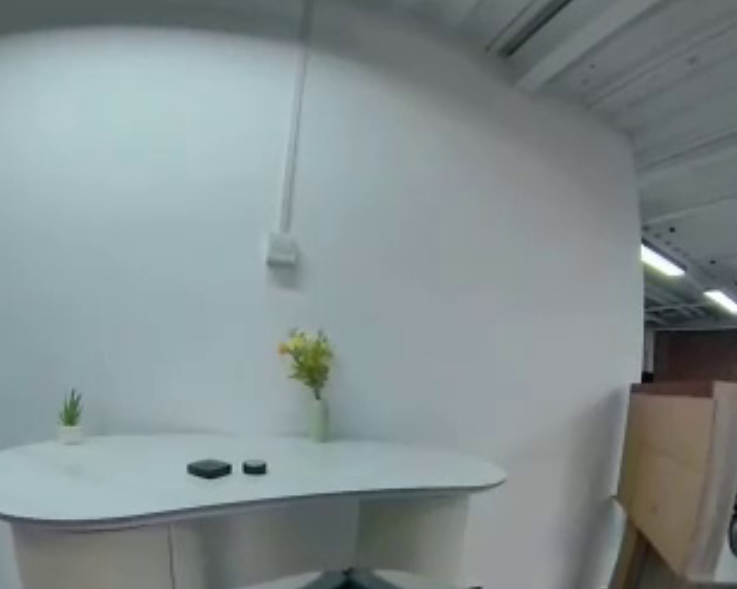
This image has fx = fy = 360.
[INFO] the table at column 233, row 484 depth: 0.54 m.
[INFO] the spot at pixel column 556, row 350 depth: 1.45 m.
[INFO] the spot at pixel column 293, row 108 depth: 1.22 m.
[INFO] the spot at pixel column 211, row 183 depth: 1.08 m.
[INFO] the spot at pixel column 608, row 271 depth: 1.67 m.
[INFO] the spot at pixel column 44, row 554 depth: 0.32 m.
